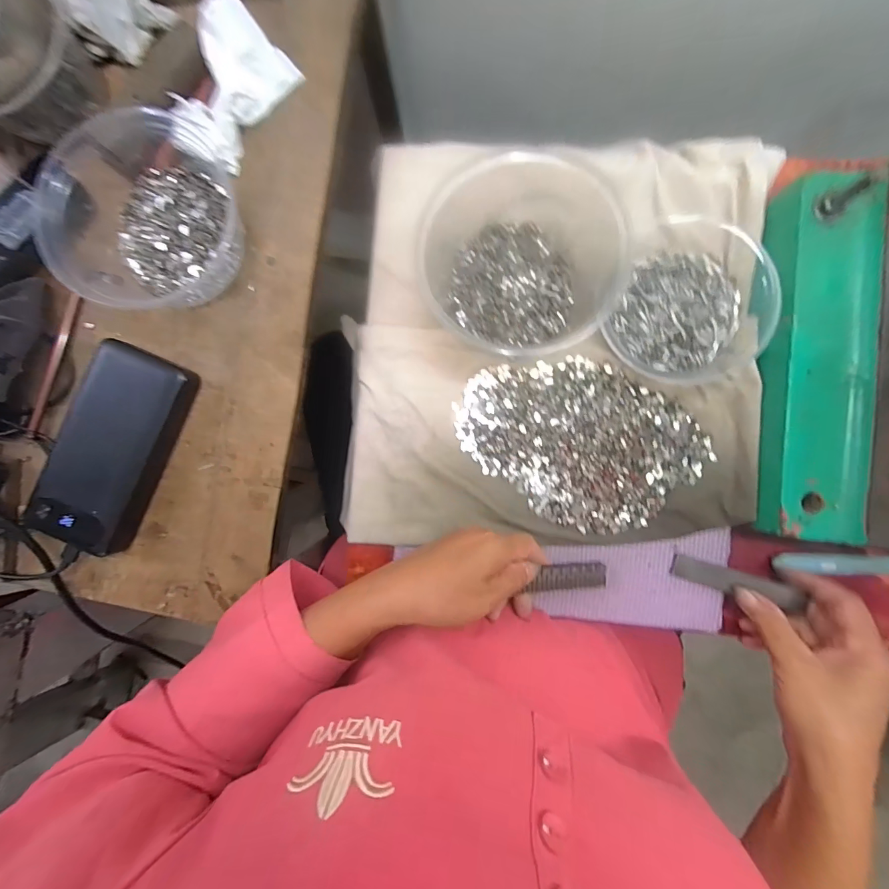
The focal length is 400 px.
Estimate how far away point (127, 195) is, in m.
0.28
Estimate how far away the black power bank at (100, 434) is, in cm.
31.1
